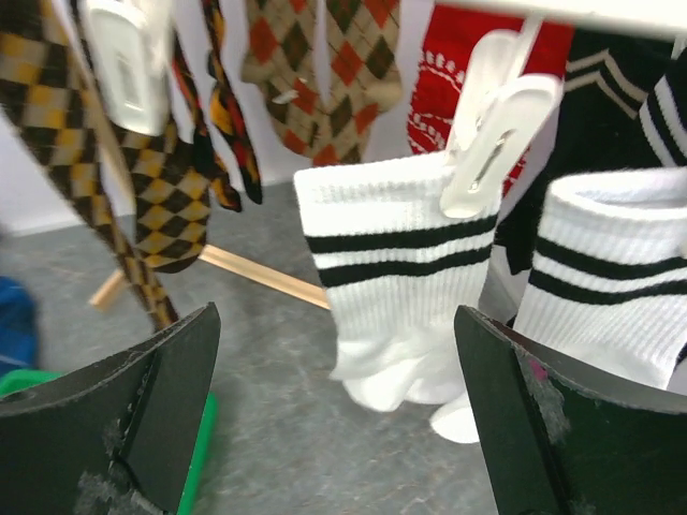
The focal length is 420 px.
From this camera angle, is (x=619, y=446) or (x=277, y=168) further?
(x=277, y=168)

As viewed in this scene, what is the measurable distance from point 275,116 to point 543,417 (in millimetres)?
512

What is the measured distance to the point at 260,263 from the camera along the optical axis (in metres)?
0.656

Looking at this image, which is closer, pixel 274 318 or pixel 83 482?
pixel 83 482

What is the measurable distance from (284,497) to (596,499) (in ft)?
1.585

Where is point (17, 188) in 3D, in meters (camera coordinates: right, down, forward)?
(-0.483, -0.105, 0.619)

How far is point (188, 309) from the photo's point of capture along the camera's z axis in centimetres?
60.2

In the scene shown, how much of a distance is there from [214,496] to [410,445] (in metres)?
0.239

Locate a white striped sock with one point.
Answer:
(403,269)

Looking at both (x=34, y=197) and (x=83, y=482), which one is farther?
(x=34, y=197)

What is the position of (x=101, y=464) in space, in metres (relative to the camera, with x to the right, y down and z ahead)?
(-0.044, 0.038, 0.077)

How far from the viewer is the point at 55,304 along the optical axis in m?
0.593

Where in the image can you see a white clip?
(494, 130)

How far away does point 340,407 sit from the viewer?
540 mm

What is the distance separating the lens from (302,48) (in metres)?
0.462

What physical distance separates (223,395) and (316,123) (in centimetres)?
36.7

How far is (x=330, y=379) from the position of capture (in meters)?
0.559

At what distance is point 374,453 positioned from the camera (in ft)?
1.679

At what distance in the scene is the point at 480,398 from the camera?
0.124m
